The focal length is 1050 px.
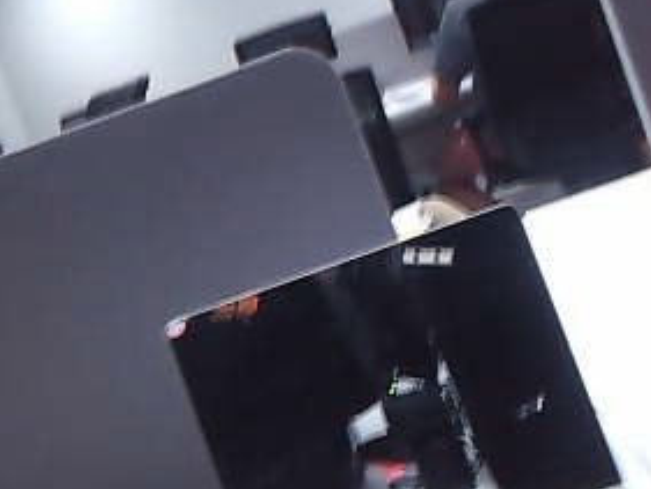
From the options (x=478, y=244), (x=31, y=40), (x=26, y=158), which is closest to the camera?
(x=478, y=244)

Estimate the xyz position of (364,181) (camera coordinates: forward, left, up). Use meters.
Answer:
(0.770, -0.029, 0.046)

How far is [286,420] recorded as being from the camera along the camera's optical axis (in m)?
0.553

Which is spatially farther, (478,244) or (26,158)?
(26,158)

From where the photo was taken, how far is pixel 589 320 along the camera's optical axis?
104.5 centimetres

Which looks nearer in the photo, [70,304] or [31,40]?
[70,304]

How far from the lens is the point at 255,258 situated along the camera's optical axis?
0.778 meters

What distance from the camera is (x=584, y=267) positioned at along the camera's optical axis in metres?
1.222

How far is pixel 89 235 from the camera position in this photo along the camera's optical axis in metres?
0.767

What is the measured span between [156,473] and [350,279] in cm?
33.6

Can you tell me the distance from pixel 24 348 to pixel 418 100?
10.849ft

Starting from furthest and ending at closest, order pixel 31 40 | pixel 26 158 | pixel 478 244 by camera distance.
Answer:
pixel 31 40 → pixel 26 158 → pixel 478 244

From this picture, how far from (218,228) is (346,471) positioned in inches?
10.59

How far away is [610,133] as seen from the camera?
11.897ft

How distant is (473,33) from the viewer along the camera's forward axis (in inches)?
143.42

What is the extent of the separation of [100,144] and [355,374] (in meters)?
0.304

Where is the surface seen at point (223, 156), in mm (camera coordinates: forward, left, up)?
(760, 74, 64)

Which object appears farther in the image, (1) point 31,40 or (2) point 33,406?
(1) point 31,40

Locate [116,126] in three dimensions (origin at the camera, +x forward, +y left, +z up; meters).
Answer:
(0.752, 0.151, 0.085)

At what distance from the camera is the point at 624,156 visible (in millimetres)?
3651

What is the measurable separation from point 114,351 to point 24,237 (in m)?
0.108

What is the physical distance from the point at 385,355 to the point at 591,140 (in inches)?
127.66

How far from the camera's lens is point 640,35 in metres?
0.753
